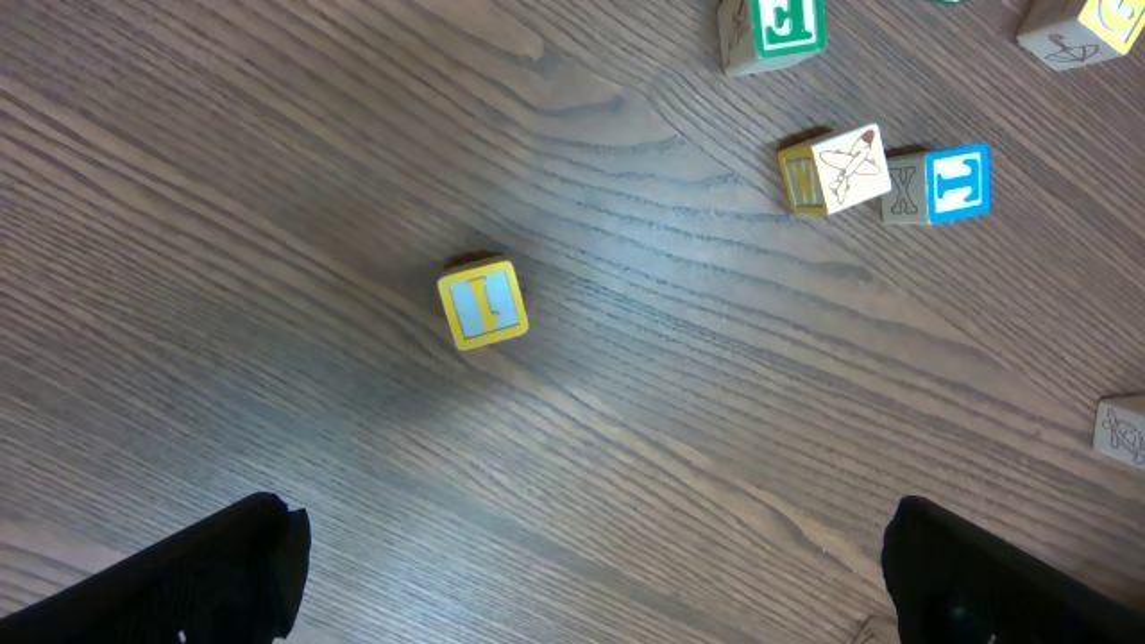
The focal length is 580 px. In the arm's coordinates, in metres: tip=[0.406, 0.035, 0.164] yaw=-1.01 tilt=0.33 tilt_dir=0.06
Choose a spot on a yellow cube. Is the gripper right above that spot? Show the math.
Yellow cube: pixel (483, 306)
Going straight down, the gripper lands at: (511, 336)
Error right in the image ≈ -0.012 m
Error up in the image ≈ 0.018 m
Image right, in the arm's axes = (cos(yaw), sin(yaw)) = (cos(-1.01), sin(-1.01)) = (0.532, -0.847)
Image up, in the arm's axes = (-sin(yaw), cos(yaw)) = (0.847, 0.532)
Move = error right * image right + error up * image up = -0.012 * (0.532, -0.847) + 0.018 * (0.847, 0.532) = (0.009, 0.020) m
Target = tip + move = (0.406, 0.035) + (0.009, 0.020) = (0.415, 0.055) m
Length of the move = sqrt(0.009^2 + 0.020^2) = 0.022 m
Lined up (within 0.02 m)? 0.022 >= 0.02, so no
